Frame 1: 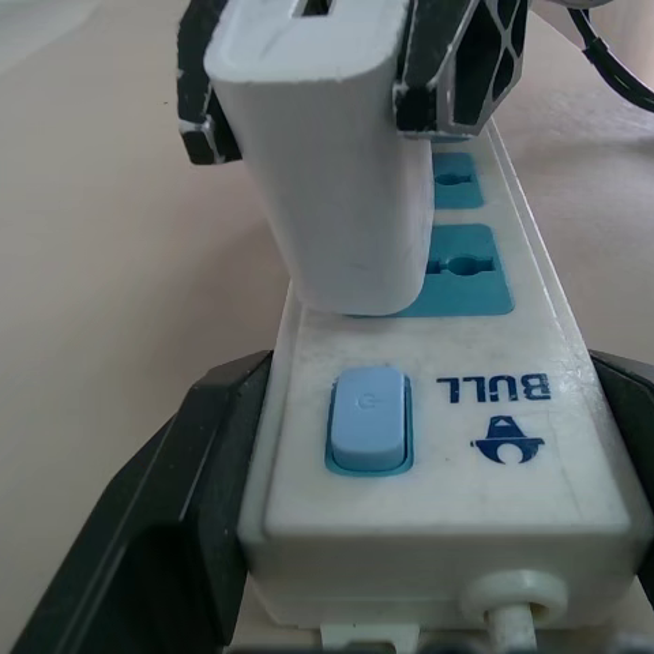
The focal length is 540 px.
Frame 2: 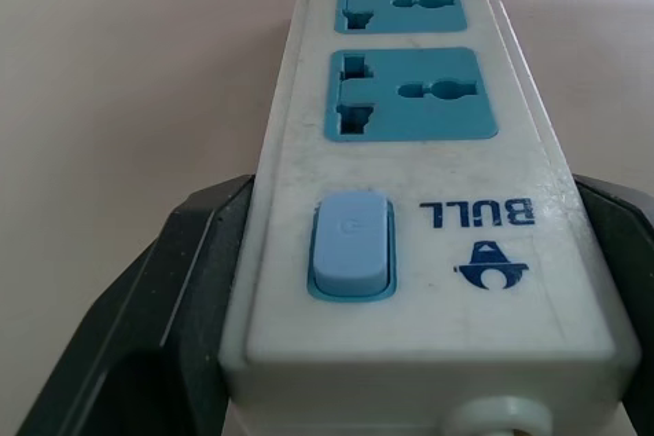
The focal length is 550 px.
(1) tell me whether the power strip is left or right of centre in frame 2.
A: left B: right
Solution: B
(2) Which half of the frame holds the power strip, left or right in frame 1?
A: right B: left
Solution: A
